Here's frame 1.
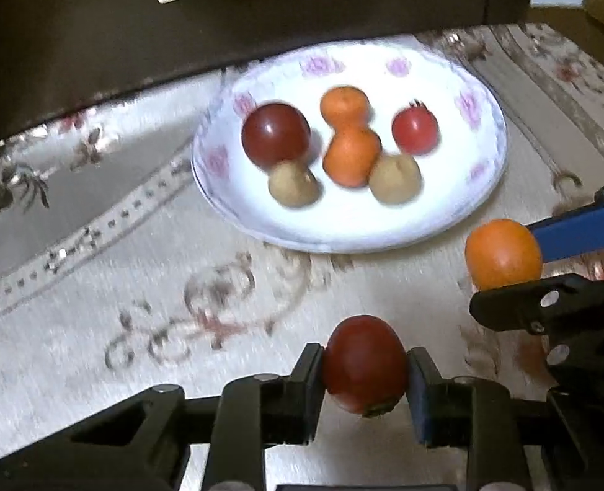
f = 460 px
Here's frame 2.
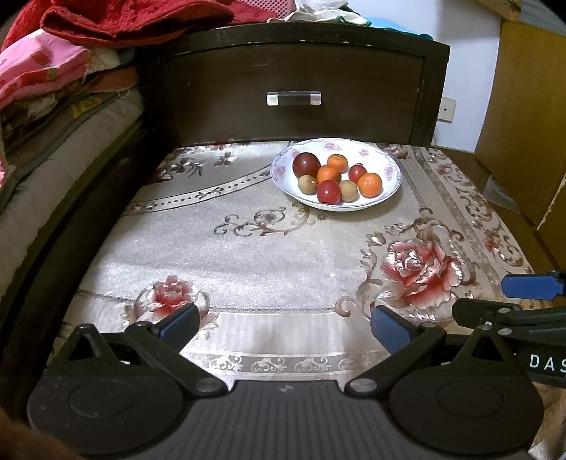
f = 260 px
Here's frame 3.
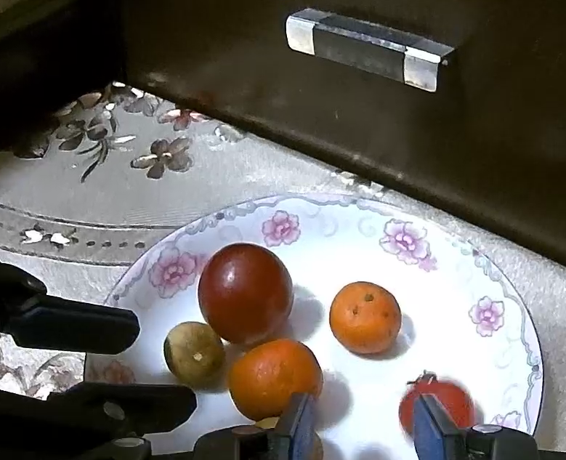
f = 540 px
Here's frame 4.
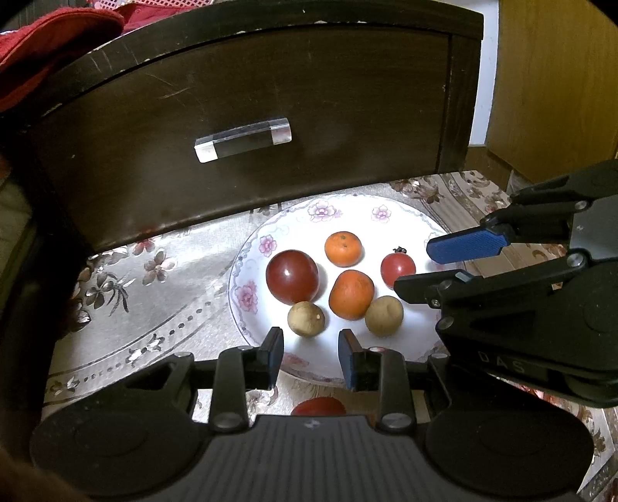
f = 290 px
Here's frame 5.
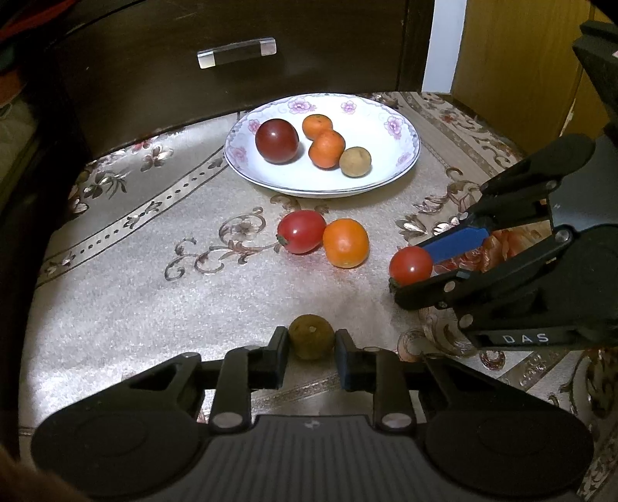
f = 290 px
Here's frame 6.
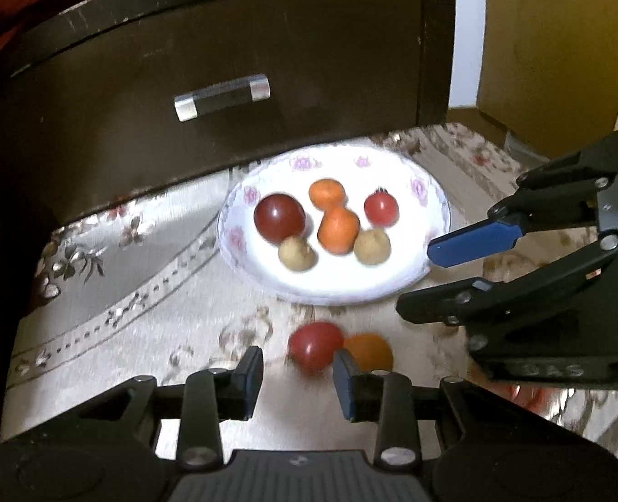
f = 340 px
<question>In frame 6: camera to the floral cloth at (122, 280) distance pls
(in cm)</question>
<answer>Approx. 26.7 cm.</answer>
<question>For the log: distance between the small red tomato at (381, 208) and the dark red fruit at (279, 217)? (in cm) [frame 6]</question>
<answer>Approx. 8.0 cm.</answer>
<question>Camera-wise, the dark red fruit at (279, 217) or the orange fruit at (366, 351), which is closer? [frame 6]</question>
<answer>The orange fruit.</answer>
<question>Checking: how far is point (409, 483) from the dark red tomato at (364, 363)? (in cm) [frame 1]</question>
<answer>Approx. 6.8 cm.</answer>
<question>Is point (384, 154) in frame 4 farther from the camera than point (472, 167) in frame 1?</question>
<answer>Yep.</answer>
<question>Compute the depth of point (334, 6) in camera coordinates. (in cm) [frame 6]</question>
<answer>Approx. 26.7 cm.</answer>
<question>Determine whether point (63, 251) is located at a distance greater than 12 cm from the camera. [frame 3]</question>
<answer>Yep.</answer>
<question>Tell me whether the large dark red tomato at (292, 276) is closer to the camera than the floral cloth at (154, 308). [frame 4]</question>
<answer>Yep.</answer>
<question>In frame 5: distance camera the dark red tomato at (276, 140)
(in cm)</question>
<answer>Approx. 23.6 cm.</answer>
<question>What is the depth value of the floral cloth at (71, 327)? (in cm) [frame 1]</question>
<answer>Approx. 23.2 cm.</answer>
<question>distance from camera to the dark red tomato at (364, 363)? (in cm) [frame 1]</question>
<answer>Approx. 14.3 cm.</answer>
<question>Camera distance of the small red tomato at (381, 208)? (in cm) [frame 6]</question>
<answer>Approx. 26.3 cm.</answer>
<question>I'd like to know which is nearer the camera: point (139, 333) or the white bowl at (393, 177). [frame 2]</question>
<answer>Point (139, 333).</answer>
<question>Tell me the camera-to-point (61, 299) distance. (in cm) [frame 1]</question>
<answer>Approx. 24.5 cm.</answer>
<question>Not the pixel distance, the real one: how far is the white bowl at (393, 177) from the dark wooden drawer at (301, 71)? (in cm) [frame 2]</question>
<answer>Approx. 22.9 cm.</answer>
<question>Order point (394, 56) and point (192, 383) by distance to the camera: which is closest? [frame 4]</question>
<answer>Point (192, 383).</answer>
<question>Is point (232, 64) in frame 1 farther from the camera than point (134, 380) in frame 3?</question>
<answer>Yep.</answer>
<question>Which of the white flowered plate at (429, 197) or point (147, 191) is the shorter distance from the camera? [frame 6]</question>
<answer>The white flowered plate at (429, 197).</answer>
